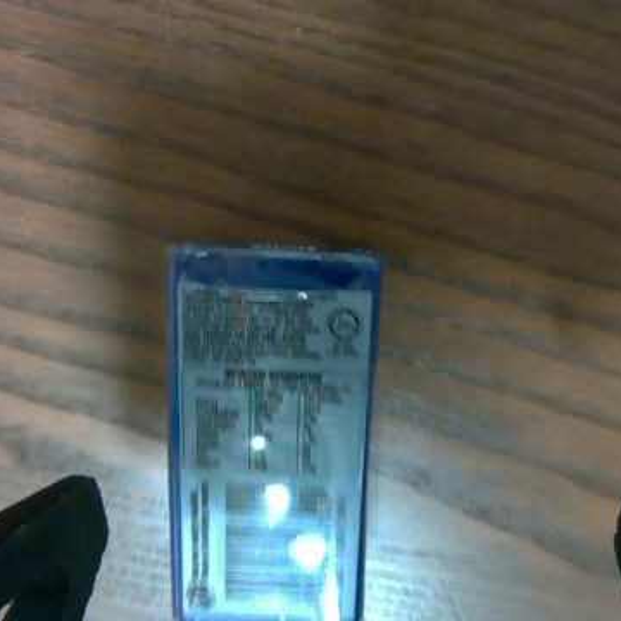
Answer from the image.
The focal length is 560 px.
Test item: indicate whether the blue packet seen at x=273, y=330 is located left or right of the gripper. Left, I think.
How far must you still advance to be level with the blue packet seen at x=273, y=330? Around 0.019 metres to go.
